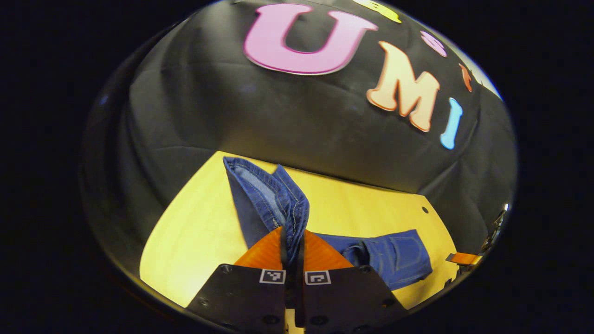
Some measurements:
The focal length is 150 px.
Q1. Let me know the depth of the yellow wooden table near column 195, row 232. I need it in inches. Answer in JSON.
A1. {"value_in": 9.0}

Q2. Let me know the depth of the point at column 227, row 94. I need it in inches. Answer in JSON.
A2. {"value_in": 13.3}

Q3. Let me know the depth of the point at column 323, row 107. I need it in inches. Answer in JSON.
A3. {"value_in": 14.2}

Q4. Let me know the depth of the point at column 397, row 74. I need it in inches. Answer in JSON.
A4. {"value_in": 9.9}

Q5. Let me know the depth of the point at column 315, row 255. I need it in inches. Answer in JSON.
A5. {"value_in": 3.6}

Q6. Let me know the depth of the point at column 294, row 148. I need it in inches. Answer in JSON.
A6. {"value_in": 18.1}

